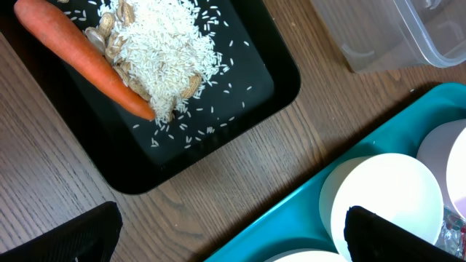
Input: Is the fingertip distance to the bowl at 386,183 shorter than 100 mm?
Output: no
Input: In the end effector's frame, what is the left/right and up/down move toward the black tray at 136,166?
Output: left 93 mm, down 57 mm
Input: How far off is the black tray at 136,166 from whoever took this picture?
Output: 226 mm
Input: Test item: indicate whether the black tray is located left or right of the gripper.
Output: left
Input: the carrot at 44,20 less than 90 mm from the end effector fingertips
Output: no
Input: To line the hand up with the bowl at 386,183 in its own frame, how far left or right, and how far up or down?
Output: right 167 mm, down 91 mm
